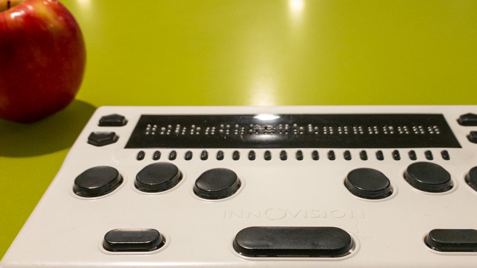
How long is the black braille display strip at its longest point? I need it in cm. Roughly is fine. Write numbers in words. fourteen centimetres
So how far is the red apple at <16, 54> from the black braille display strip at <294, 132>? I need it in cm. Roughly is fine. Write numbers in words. fourteen centimetres
